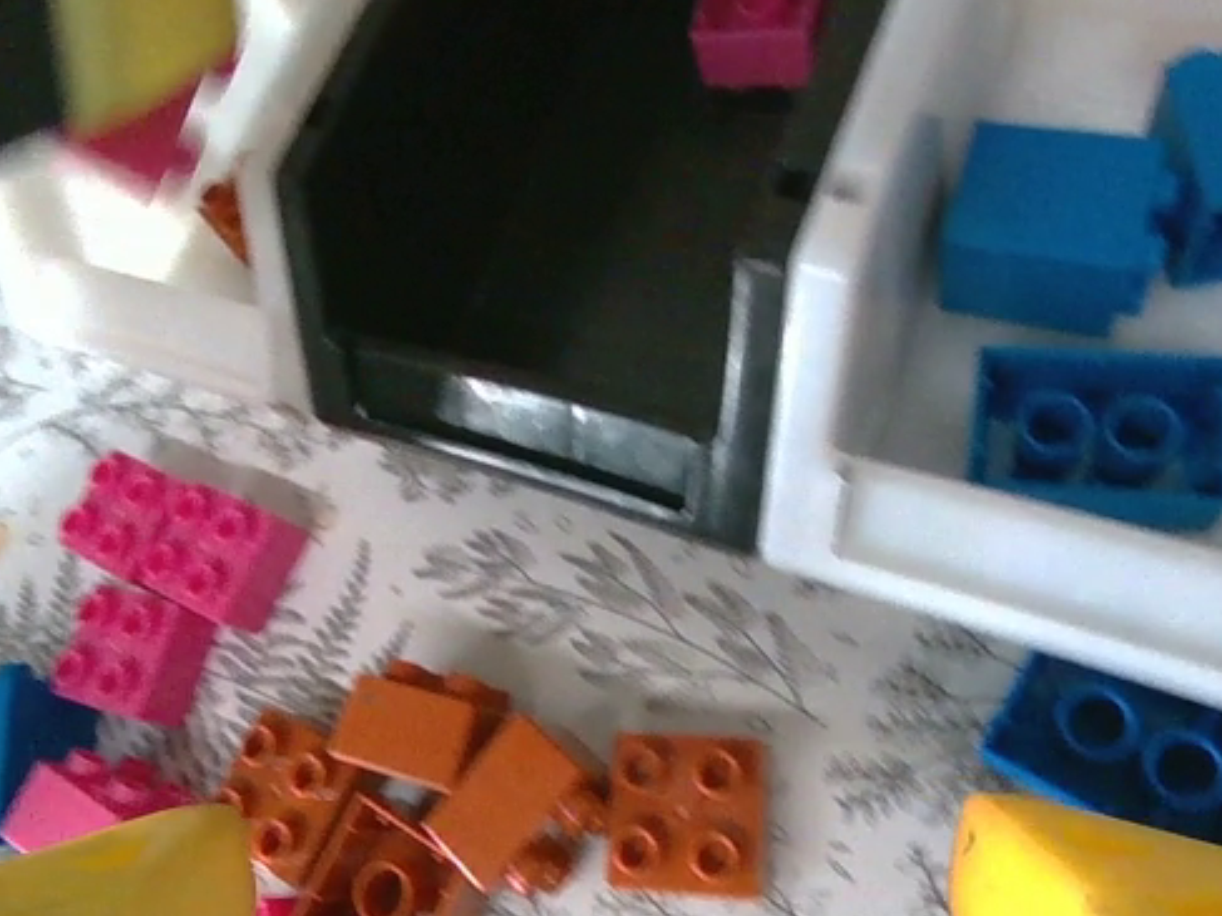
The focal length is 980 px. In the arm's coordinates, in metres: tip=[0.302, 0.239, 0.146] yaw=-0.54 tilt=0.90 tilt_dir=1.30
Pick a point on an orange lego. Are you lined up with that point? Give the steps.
Orange lego: pixel (686, 791)
Going straight down, the gripper lands at: (794, 884)
Gap right in the picture ≈ -0.017 m
Gap up in the picture ≈ 0.018 m
Picture right, in the arm's axes = (cos(yaw), sin(yaw)) = (cos(-0.54), sin(-0.54)) = (0.858, -0.514)
Picture up, in the arm's axes = (-sin(yaw), cos(yaw)) = (0.514, 0.858)
Move = gap right * picture right + gap up * picture up = -0.017 * (0.858, -0.514) + 0.018 * (0.514, 0.858) = (-0.005, 0.024) m
New position = tip + move = (0.302, 0.239) + (-0.005, 0.024) = (0.297, 0.263) m
Length of the move = sqrt((-0.005)^2 + 0.024^2) = 0.025 m
Lined up (within 0.02 m)? 0.025 >= 0.02, so no
